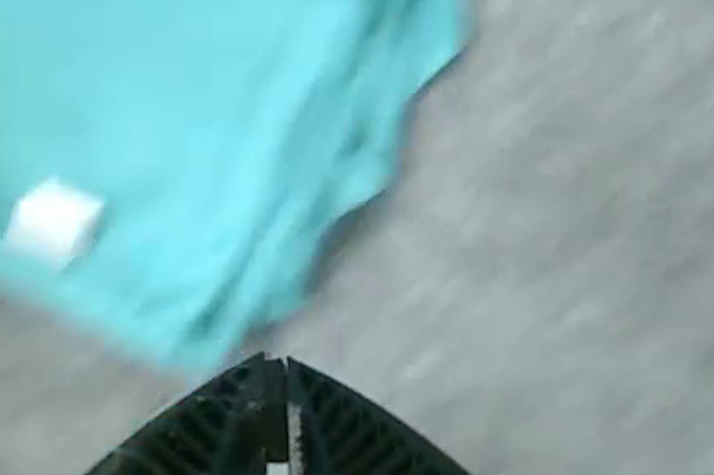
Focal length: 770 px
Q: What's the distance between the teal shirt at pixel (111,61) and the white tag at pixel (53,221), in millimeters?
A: 47 millimeters
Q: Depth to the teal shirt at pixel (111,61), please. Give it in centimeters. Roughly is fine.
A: 21 centimeters
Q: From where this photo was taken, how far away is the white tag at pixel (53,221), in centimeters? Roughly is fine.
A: 22 centimeters
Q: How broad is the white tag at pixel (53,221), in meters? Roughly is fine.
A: 0.02 meters
